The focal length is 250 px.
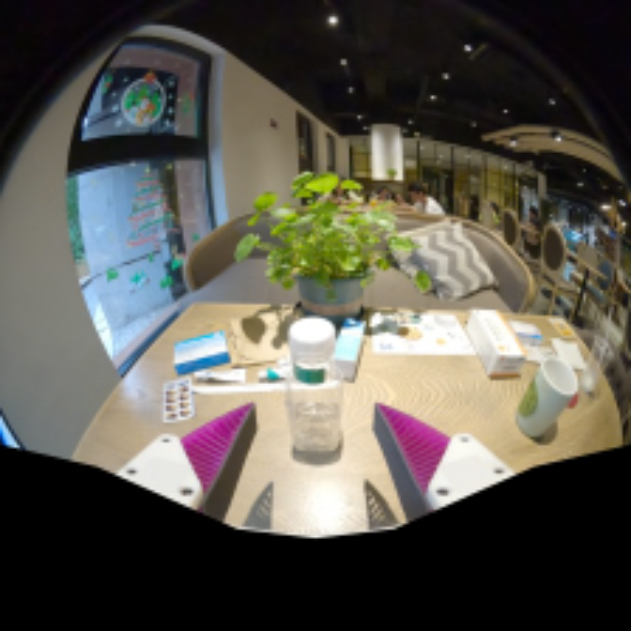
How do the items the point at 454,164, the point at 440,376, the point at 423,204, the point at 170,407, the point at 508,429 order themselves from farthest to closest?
the point at 454,164
the point at 423,204
the point at 440,376
the point at 170,407
the point at 508,429

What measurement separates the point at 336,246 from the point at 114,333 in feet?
3.494

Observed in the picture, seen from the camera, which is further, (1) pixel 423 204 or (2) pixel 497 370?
(1) pixel 423 204

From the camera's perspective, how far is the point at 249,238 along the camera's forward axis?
14.68 inches

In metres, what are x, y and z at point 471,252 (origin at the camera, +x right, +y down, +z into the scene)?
(0.817, -0.328, 1.074)

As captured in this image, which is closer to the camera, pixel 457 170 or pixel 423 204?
pixel 423 204

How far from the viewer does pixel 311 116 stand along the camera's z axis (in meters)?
3.301

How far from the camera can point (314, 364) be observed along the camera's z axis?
0.205 m

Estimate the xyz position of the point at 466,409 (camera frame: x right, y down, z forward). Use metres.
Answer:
(0.220, 0.139, 0.291)

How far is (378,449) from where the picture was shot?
0.260 meters

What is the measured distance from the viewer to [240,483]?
8.76 inches

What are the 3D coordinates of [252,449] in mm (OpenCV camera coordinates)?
(-79, 167, 266)

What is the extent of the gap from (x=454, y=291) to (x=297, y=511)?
1134 mm

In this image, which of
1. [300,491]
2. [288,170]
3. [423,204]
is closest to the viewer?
[300,491]

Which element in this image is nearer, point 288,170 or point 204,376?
point 204,376

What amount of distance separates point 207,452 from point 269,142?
106.51 inches

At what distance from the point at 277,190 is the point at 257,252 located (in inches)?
52.39

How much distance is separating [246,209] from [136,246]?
1093 millimetres

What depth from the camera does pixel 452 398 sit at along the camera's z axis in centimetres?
31.5

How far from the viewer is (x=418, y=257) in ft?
3.769

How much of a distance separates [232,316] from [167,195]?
1.108 metres

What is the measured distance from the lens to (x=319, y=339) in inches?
7.73

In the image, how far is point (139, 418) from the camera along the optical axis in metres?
0.288
